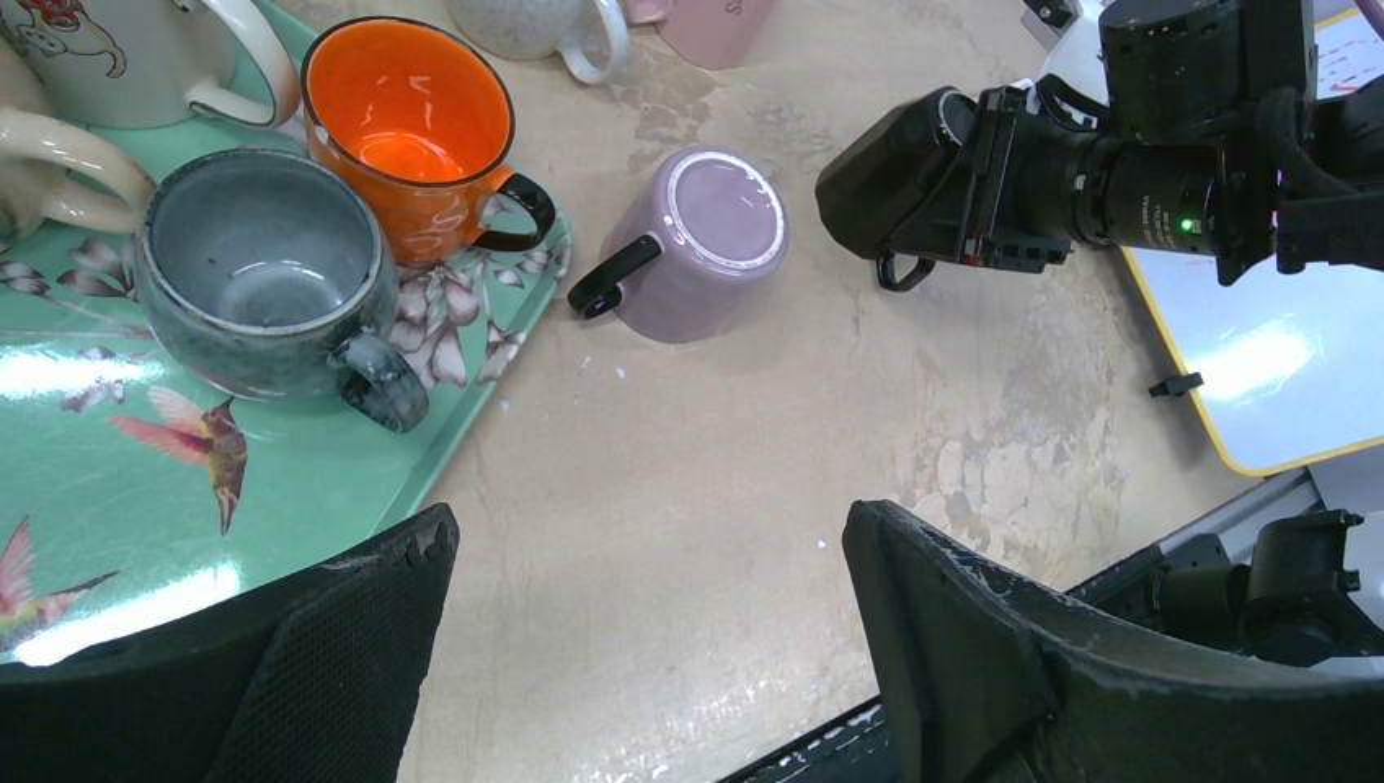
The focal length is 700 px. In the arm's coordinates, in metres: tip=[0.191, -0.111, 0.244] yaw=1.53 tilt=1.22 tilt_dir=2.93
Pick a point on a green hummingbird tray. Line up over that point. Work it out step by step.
Green hummingbird tray: at (136, 547)
Where the gripper would land: (489, 594)
Error right in the image ≈ -0.148 m
Error up in the image ≈ 0.013 m
Image right, in the arm's axes = (cos(yaw), sin(yaw)) = (cos(1.53), sin(1.53)) = (0.041, 0.999)
Image up, in the arm's axes = (-sin(yaw), cos(yaw)) = (-0.999, 0.041)
Move = error right × image right + error up × image up = -0.148 × (0.041, 0.999) + 0.013 × (-0.999, 0.041) = (-0.019, -0.147) m
Goal = tip + move = (0.191, -0.111) + (-0.019, -0.147) = (0.172, -0.258) m
Length of the move = √((-0.019)² + (-0.147)²) = 0.148 m
Lined up before the move (within 0.02 m)? 0.148 ≥ 0.02, so no
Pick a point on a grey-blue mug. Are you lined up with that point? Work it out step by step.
Grey-blue mug: at (266, 278)
Where the gripper would land: (489, 594)
Error right in the image ≈ -0.123 m
Error up in the image ≈ 0.141 m
Image right, in the arm's axes = (cos(yaw), sin(yaw)) = (cos(1.53), sin(1.53)) = (0.041, 0.999)
Image up, in the arm's axes = (-sin(yaw), cos(yaw)) = (-0.999, 0.041)
Move = error right × image right + error up × image up = -0.123 × (0.041, 0.999) + 0.141 × (-0.999, 0.041) = (-0.146, -0.117) m
Goal = tip + move = (0.191, -0.111) + (-0.146, -0.117) = (0.045, -0.228) m
Length of the move = √((-0.146)² + (-0.117)²) = 0.187 m
Lined up (within 0.02 m)? 0.187 ≥ 0.02, so no
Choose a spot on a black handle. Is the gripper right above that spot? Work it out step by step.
Black handle: at (593, 297)
Where the gripper would land: (489, 594)
Error right in the image ≈ 0.031 m
Error up in the image ≈ 0.151 m
Image right, in the arm's axes = (cos(yaw), sin(yaw)) = (cos(1.53), sin(1.53)) = (0.041, 0.999)
Image up, in the arm's axes = (-sin(yaw), cos(yaw)) = (-0.999, 0.041)
Move = error right × image right + error up × image up = 0.031 × (0.041, 0.999) + 0.151 × (-0.999, 0.041) = (-0.150, 0.037) m
Goal = tip + move = (0.191, -0.111) + (-0.150, 0.037) = (0.041, -0.074) m
Length of the move = √((-0.150)² + 0.037²) = 0.154 m
Lined up (within 0.02 m)? 0.154 ≥ 0.02, so no
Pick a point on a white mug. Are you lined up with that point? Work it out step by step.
White mug: at (131, 57)
Where the gripper would land: (489, 594)
Error right in the image ≈ -0.181 m
Error up in the image ≈ 0.210 m
Image right, in the arm's axes = (cos(yaw), sin(yaw)) = (cos(1.53), sin(1.53)) = (0.041, 0.999)
Image up, in the arm's axes = (-sin(yaw), cos(yaw)) = (-0.999, 0.041)
Move = error right × image right + error up × image up = -0.181 × (0.041, 0.999) + 0.210 × (-0.999, 0.041) = (-0.217, -0.172) m
Goal = tip + move = (0.191, -0.111) + (-0.217, -0.172) = (-0.026, -0.283) m
Length of the move = √((-0.217)² + (-0.172)²) = 0.277 m
Lined up (within 0.02 m)? 0.277 ≥ 0.02, so no
